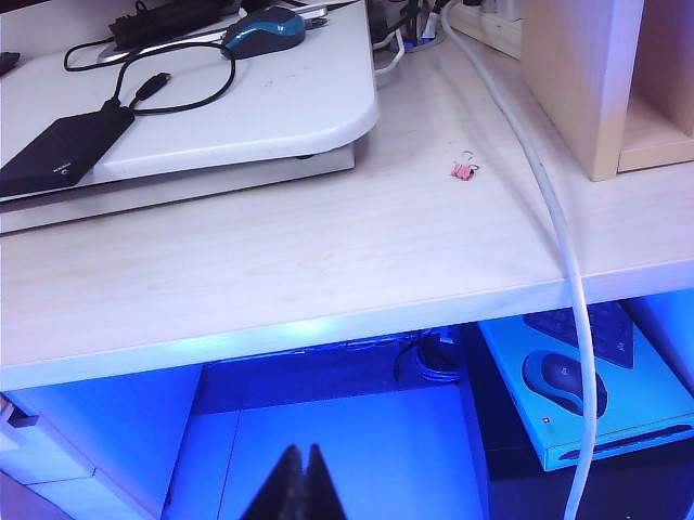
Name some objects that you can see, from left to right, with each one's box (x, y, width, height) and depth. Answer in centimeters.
black external hard drive: [0, 100, 134, 97], 40.7 cm
black cable: [128, 73, 43, 39], 52.6 cm
blue computer mouse: [222, 6, 84, 54], 51.6 cm
white cable: [441, 2, 155, 518], 28.9 cm
white power strip: [449, 3, 74, 57], 52.8 cm
pink binder clip: [451, 151, 27, 30], 38.6 cm
blue keyboard mouse box: [479, 316, 215, 155], 48.0 cm
blue computer mouse: [523, 351, 84, 66], 52.0 cm

